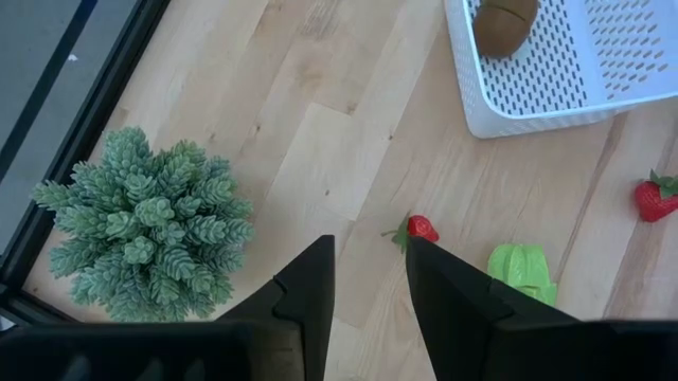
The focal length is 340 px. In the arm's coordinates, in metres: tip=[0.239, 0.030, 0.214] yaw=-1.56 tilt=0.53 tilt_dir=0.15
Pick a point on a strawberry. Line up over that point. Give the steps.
Strawberry: at (655, 195)
Going straight down, the gripper lands at: (371, 253)
Offset right in the image ≈ 0.240 m
Offset up in the image ≈ 0.048 m
Image right, in the arm's axes = (cos(yaw), sin(yaw)) = (cos(-1.56), sin(-1.56)) = (0.011, -1.000)
Image up, in the arm's axes = (-sin(yaw), cos(yaw)) = (1.000, 0.011)
Move = offset right × image right + offset up × image up = 0.240 × (0.011, -1.000) + 0.048 × (1.000, 0.011) = (0.051, -0.239) m
New position = tip + move = (0.239, 0.030) + (0.051, -0.239) = (0.290, -0.209) m
Distance to move = √(0.051² + (-0.239)²) = 0.244 m
Lined up already (within 0.02 m)? 0.244 ≥ 0.02, so no
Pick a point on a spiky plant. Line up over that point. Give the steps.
Spiky plant: at (152, 213)
Going straight down, the gripper lands at: (371, 253)
Offset right in the image ≈ -0.137 m
Offset up in the image ≈ 0.024 m
Image right, in the arm's axes = (cos(yaw), sin(yaw)) = (cos(-1.56), sin(-1.56)) = (0.011, -1.000)
Image up, in the arm's axes = (-sin(yaw), cos(yaw)) = (1.000, 0.011)
Move = offset right × image right + offset up × image up = -0.137 × (0.011, -1.000) + 0.024 × (1.000, 0.011) = (0.022, 0.137) m
New position = tip + move = (0.239, 0.030) + (0.022, 0.137) = (0.261, 0.167) m
Distance to move = √(0.022² + 0.137²) = 0.139 m
Lined up already (within 0.02 m)? 0.139 ≥ 0.02, so no
